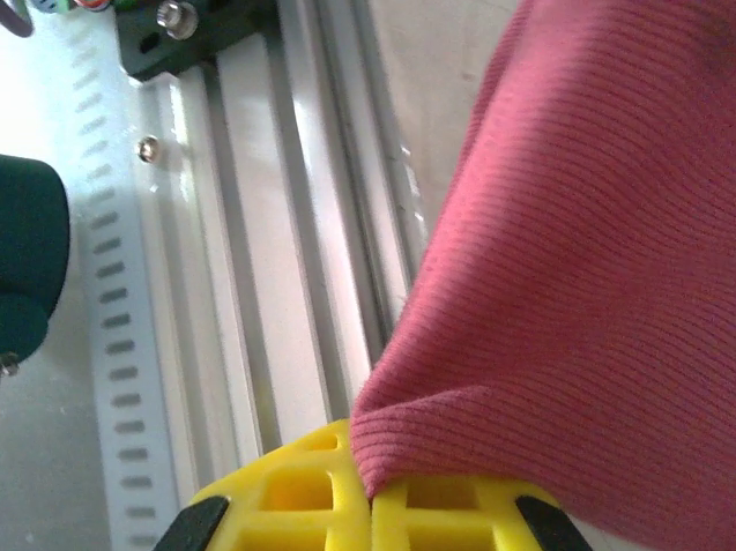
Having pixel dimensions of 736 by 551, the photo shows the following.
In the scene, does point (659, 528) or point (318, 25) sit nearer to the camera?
point (659, 528)

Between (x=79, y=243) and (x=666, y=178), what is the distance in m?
0.22

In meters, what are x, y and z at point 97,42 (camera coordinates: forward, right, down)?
(0.201, -0.121, -0.105)

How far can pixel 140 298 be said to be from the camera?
18.4 cm

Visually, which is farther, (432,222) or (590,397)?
(432,222)

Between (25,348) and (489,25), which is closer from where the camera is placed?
(489,25)

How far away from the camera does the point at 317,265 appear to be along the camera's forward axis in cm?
14.8

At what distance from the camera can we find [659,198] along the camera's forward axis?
8.4cm

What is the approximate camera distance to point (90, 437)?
195 millimetres

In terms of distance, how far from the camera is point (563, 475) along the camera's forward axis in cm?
7.1

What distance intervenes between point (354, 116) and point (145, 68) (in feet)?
0.31

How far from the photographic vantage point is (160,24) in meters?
0.17

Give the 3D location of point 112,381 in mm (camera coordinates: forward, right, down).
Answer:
(190, -108, 45)

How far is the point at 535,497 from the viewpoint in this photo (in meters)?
0.06

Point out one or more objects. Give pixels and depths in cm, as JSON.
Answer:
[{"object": "metal rail", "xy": [299, 230], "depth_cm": 15.2}]

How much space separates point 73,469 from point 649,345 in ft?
0.75

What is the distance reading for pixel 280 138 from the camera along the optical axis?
0.16 meters

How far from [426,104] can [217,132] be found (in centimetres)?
8.1
